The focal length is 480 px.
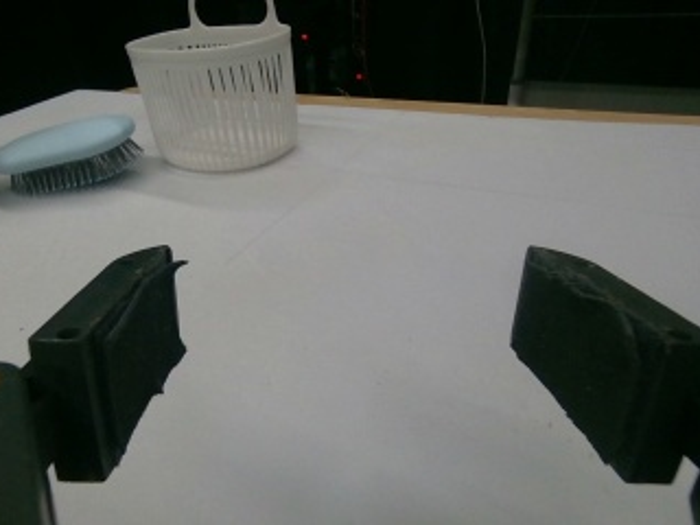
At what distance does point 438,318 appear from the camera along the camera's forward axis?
218 mm

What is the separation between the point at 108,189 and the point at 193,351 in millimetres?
219

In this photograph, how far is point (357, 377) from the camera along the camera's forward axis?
0.190 m

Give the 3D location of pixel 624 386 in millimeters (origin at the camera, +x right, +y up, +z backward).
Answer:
(41, -19, -76)

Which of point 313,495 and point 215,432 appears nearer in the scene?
point 313,495

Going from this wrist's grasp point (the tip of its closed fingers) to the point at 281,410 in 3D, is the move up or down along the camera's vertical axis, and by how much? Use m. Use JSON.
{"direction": "down", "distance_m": 0.049}

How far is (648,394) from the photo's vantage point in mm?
72

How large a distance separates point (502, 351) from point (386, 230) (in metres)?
0.108

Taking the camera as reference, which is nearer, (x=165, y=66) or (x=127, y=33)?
(x=165, y=66)

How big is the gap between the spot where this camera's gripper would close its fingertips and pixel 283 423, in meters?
0.083

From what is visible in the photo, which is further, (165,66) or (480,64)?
(480,64)

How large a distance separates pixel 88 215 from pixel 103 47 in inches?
53.97

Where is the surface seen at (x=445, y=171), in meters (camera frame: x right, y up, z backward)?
(0.067, 0.065, -0.349)

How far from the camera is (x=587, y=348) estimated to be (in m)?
0.083

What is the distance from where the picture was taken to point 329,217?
0.301 metres

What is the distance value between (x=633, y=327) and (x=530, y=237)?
0.203 meters

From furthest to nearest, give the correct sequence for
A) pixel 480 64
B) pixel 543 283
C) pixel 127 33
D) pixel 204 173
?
pixel 480 64 → pixel 127 33 → pixel 204 173 → pixel 543 283

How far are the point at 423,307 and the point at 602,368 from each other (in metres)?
0.144

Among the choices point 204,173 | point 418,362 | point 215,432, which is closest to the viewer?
point 215,432

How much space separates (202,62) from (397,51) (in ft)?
5.229

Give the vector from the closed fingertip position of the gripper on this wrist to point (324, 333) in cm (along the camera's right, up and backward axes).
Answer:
(-1.0, -2.5, -10.0)

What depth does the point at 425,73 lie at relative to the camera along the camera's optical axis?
5.665ft

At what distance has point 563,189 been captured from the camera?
31.4cm

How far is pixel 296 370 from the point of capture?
0.194 meters

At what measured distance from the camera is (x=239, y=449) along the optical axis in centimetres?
16.5

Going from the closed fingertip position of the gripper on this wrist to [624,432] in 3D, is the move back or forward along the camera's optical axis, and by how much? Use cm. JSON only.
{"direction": "back", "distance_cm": 3.6}

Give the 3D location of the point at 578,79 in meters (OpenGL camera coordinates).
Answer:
(0.704, 0.568, -1.536)
